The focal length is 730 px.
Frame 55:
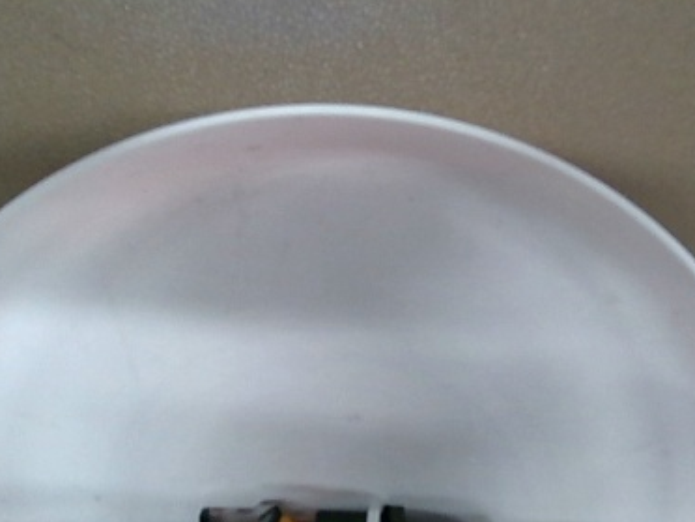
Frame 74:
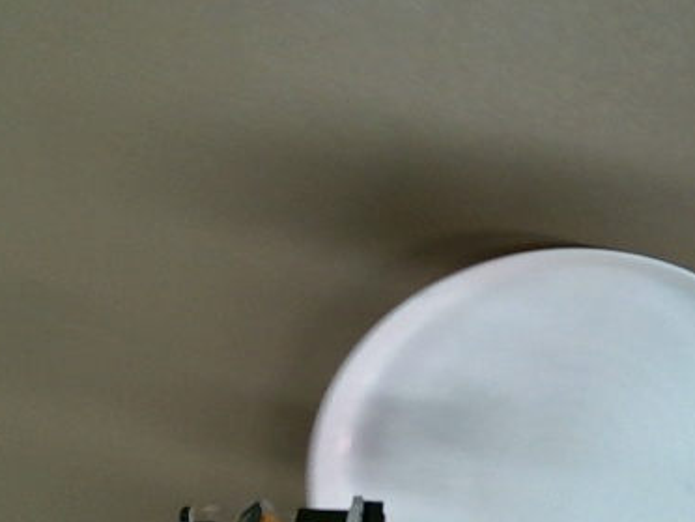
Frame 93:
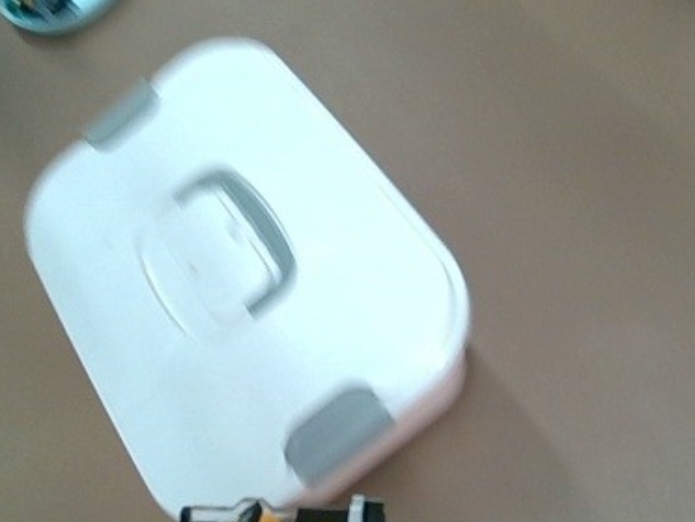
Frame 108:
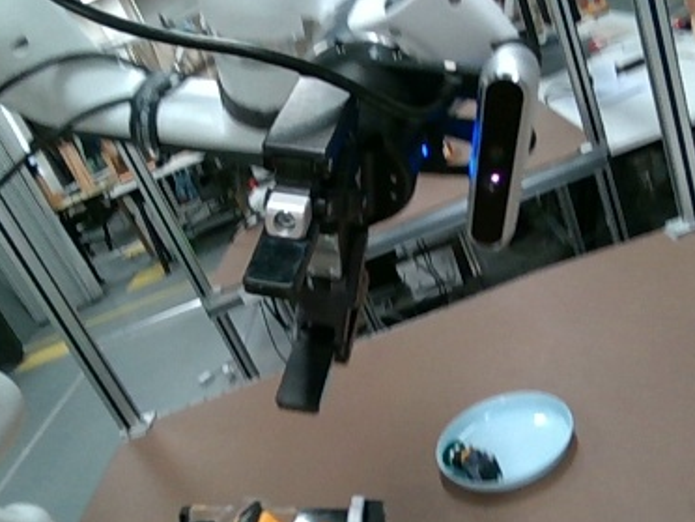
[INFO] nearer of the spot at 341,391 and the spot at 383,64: the spot at 383,64
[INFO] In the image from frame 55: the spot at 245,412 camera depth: 148 millimetres
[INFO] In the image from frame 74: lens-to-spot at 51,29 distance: 268 millimetres
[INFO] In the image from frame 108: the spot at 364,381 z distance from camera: 1249 millimetres
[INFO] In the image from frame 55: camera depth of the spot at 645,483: 147 millimetres
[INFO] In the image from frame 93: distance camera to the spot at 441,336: 441 millimetres
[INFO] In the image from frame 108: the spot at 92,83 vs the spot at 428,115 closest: the spot at 428,115
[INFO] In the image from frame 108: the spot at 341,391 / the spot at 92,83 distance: 853 millimetres
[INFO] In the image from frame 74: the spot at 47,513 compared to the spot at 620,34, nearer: the spot at 620,34
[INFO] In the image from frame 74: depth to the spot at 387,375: 271 millimetres
